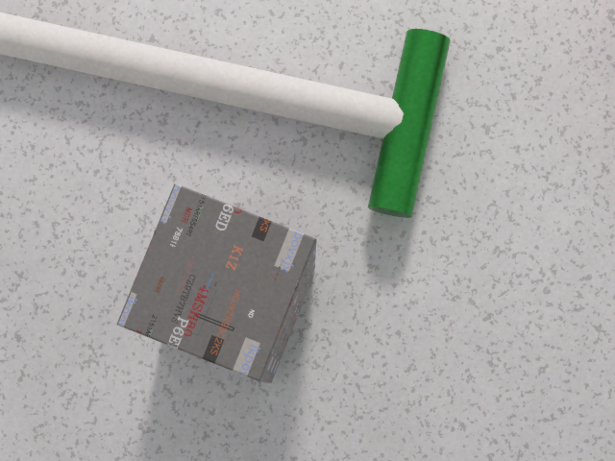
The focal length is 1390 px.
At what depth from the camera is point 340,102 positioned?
2.694ft

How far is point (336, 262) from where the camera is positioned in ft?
2.74

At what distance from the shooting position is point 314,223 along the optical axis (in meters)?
0.84

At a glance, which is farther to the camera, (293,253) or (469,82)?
(469,82)

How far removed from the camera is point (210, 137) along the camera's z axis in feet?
2.77

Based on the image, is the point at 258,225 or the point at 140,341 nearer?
the point at 258,225

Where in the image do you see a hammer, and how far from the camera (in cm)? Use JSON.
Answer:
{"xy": [267, 91], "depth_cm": 82.2}

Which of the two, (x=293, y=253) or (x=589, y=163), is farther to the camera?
(x=589, y=163)

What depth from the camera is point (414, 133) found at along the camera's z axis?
81.9 cm

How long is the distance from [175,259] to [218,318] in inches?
1.32

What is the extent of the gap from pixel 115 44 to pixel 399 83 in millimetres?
170

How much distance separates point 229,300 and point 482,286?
244 mm

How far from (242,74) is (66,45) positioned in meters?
0.11

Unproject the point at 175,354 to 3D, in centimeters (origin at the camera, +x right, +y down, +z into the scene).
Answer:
(-7.9, 7.4, 83.0)

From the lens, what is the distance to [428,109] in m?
0.82

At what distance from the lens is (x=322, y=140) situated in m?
0.84

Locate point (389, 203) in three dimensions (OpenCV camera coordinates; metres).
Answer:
(0.048, -0.016, 0.813)

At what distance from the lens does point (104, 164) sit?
0.84 m
